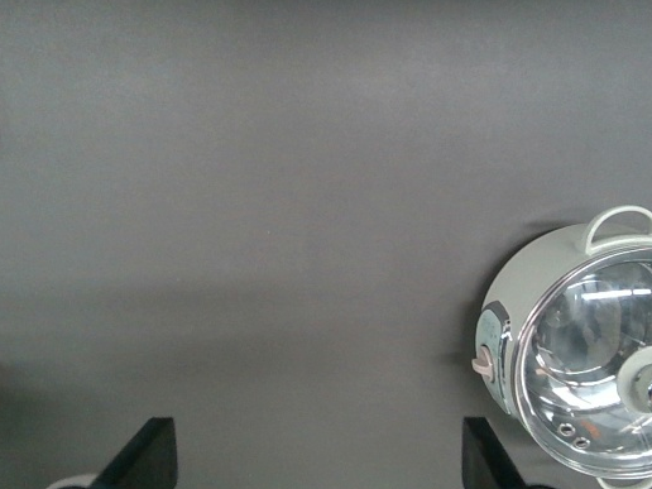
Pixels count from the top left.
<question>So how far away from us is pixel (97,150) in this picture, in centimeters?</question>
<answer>approximately 56.4 centimeters</answer>
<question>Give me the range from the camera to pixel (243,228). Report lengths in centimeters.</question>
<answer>approximately 57.5 centimeters</answer>
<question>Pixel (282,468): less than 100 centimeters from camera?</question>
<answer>yes</answer>
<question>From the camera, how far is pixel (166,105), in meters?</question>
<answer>approximately 0.552 meters</answer>
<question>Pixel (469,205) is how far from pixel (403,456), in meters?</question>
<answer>approximately 0.337 meters</answer>
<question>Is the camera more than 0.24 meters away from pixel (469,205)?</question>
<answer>yes</answer>
